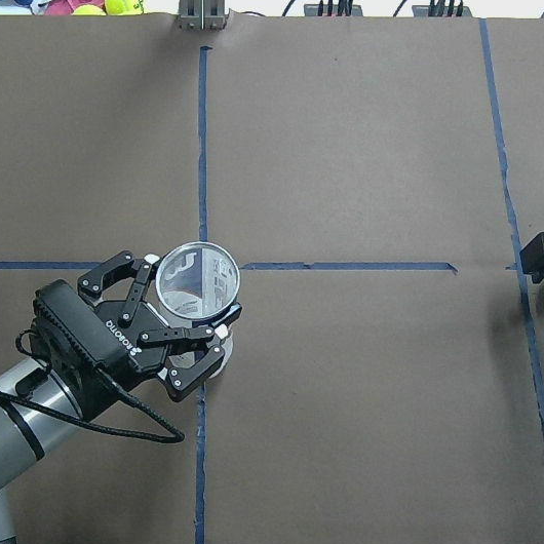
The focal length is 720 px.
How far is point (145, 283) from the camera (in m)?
0.649
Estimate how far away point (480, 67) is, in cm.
101.5
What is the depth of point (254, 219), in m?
0.927
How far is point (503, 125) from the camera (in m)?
0.977
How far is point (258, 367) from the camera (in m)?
0.853
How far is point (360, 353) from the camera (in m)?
0.857
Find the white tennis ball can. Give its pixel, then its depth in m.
(196, 280), 0.745 m
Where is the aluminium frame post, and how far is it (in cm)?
(200, 4), 99.0 cm
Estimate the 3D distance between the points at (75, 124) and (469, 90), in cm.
54.5
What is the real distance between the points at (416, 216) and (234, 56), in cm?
34.8
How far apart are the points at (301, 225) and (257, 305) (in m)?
0.126
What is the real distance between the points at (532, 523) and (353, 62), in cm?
65.8
